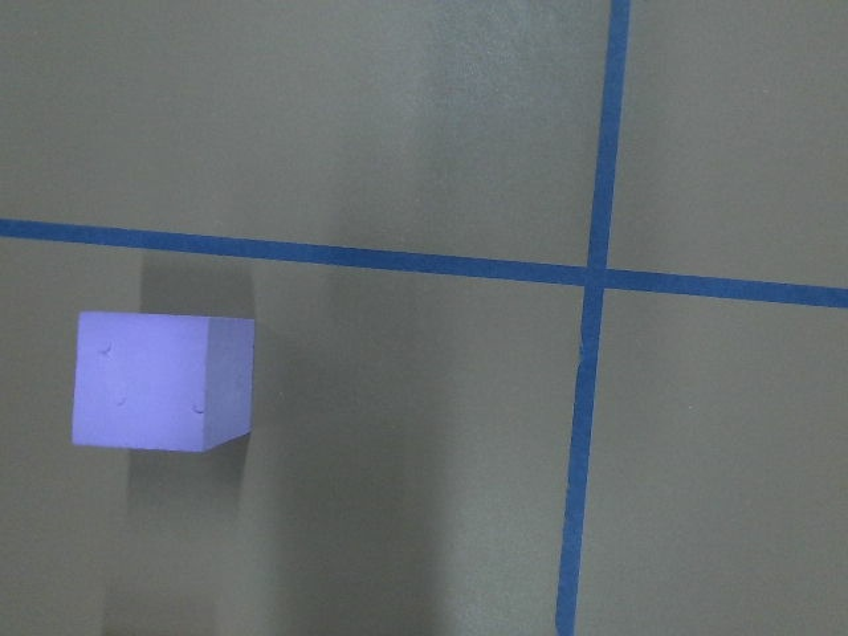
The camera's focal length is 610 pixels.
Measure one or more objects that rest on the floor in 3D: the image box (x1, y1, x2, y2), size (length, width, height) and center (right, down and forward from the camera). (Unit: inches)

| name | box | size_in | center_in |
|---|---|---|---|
| purple cube | [73, 311, 254, 452] | [2.6, 2.4, 2.5] | [-4.9, 1.1, 12.2] |

